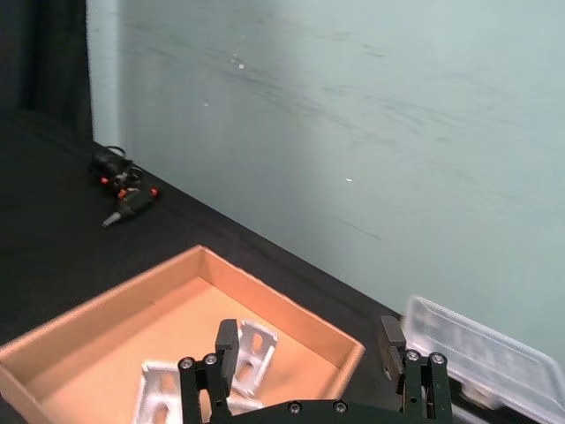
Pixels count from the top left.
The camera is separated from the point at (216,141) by 86cm.
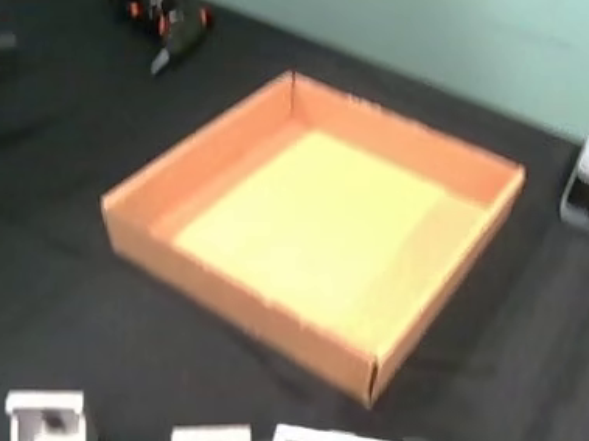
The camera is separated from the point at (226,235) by 42cm.
